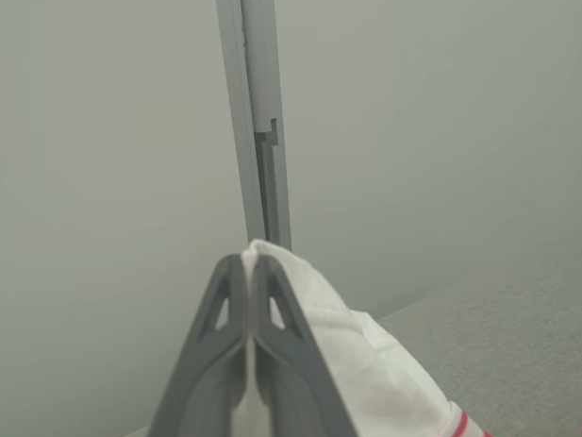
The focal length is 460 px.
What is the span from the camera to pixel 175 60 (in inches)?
19.28

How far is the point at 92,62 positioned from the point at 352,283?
49.5 centimetres

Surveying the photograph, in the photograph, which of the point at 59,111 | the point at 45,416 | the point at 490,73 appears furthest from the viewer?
the point at 490,73

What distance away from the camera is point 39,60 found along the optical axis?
417 mm

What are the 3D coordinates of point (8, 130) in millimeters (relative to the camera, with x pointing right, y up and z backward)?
(-269, 83, -420)

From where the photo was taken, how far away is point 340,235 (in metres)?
0.71

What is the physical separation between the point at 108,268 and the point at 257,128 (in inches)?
9.58

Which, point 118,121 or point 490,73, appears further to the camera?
point 490,73

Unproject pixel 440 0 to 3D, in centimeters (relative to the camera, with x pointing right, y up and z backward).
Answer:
(20.7, 30.5, -65.6)

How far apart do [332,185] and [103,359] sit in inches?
14.75

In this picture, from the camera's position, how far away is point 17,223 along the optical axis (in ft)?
1.47

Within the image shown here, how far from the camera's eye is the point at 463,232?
84.4 cm

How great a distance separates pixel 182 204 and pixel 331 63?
0.26 m

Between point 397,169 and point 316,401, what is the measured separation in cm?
67.6

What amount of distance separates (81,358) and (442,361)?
1.309ft

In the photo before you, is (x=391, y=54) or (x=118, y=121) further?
(x=391, y=54)

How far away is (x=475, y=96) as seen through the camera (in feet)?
2.46

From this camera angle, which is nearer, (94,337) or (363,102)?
(94,337)

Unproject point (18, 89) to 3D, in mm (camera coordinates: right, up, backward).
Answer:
(-256, 121, -414)

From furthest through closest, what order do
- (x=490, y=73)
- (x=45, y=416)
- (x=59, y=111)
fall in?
(x=490, y=73) → (x=45, y=416) → (x=59, y=111)

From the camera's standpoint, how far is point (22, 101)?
41.9 centimetres

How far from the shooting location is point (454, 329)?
395 millimetres

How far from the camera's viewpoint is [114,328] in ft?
1.78
